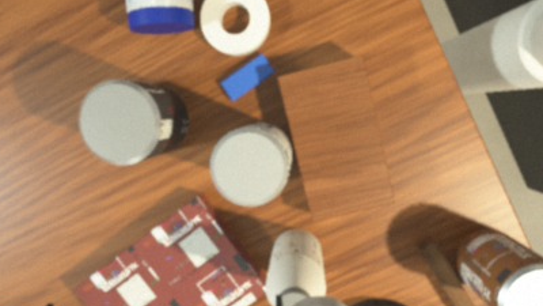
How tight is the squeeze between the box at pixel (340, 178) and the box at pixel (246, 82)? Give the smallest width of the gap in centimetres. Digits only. 0.8
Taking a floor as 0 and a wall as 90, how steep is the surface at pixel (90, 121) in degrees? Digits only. 0
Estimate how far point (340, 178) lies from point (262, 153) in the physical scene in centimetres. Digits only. 11.1
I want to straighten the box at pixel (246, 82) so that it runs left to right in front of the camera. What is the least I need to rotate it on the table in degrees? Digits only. 34
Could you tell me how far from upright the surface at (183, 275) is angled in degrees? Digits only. 90
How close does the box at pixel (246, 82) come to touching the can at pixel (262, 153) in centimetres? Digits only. 3.0
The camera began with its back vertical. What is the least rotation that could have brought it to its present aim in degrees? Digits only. 83
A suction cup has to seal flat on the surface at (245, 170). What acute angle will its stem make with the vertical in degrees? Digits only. 0
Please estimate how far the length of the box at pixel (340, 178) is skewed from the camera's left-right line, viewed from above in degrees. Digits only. 76
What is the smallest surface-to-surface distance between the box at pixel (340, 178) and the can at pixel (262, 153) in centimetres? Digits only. 0.5
